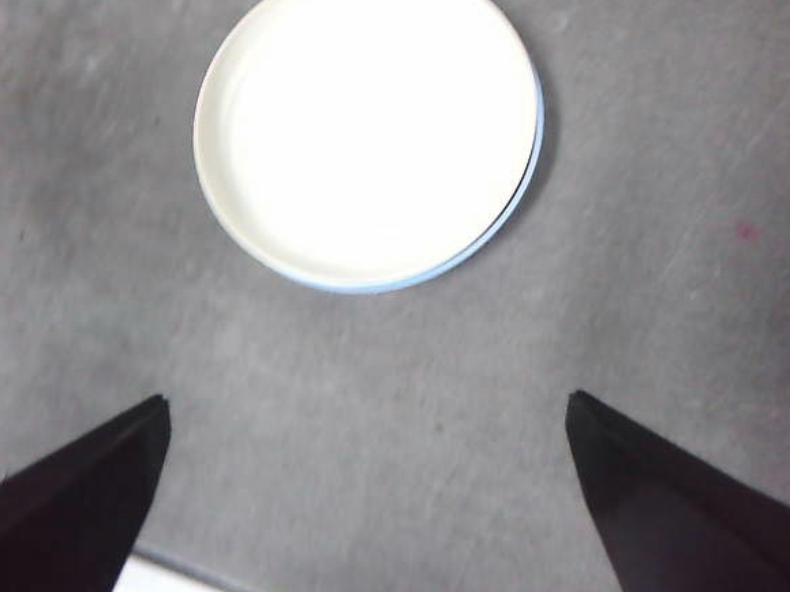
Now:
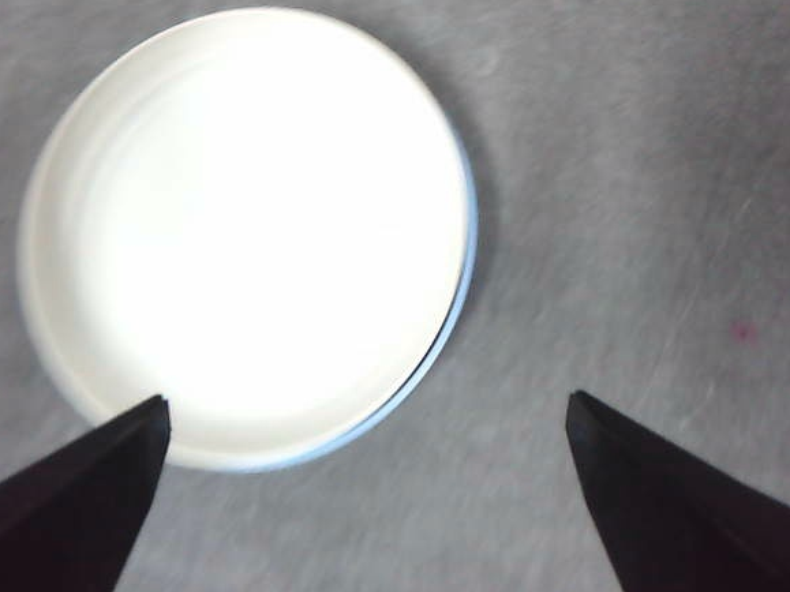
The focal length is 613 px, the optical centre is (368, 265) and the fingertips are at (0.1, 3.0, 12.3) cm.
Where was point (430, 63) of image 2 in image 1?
[515, 20]
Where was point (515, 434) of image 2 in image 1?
[558, 295]
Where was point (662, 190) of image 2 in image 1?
[690, 124]
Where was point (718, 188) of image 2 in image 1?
[734, 125]
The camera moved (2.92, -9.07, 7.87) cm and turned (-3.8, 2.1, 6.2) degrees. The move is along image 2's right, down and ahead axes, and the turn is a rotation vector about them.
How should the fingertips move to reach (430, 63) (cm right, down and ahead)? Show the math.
Same point in image 1: (515, 20)
Lens distortion: small
Without the rotation = (515, 20) rotated by (3.8, -2.1, -6.2) degrees = (465, -40)
Parallax in y = -40 − 63 = -103 px
Pixels from centre = -40 − 265 = -305 px
Depth = (focal length × move down − pixels from centre × move ahead) / parallax = (613 × (-9.07) − (-305) × 7.87) / (-103) = (-5559.91 − (-2400.35)) / (-103) = -3159.56 / (-103) = 30.7 cm
Right of the camera = (x − centre x) × depth / focal length = (430 − 368) × 30.7 / 613 = 3.1 cm
Down from the camera = (y − centre y) × depth / focal length = (63 − 265) × 30.7 / 613 = -10.1 cm
Offset = (right, down, depth) − fingertips = (3.1, -10.1, 30.7) − (0.1, 3.0, 12.3) = (3.0, -13.1, 18.4) cm
Is that point where the fingertips would close? no
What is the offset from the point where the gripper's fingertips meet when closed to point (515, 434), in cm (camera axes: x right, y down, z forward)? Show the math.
Same point in image 1: (558, 295)
Lens distortion: small
Without the rotation = (558, 295) rotated by (3.8, -2.1, -6.2) degrees = (534, 235)
Parallax in y = 235 − 434 = -199 px
Pixels from centre = 235 − 265 = -30 px
Depth = (focal length × move down − pixels from centre × move ahead) / parallax = (613 × (-9.07) − (-30) × 7.87) / (-199) = (-5559.91 − (-236.1)) / (-199) = -5323.81 / (-199) = 26.8 cm
Right of the camera = (x − centre x) × depth / focal length = (515 − 368) × 26.8 / 613 = 6.4 cm
Down from the camera = (y − centre y) × depth / focal length = (434 − 265) × 26.8 / 613 = 7.4 cm
Offset = (right, down, depth) − fingertips = (6.4, 7.4, 26.8) − (0.1, 3.0, 12.3) = (6.3, 4.4, 14.5) cm
Is that point where the fingertips would close? no
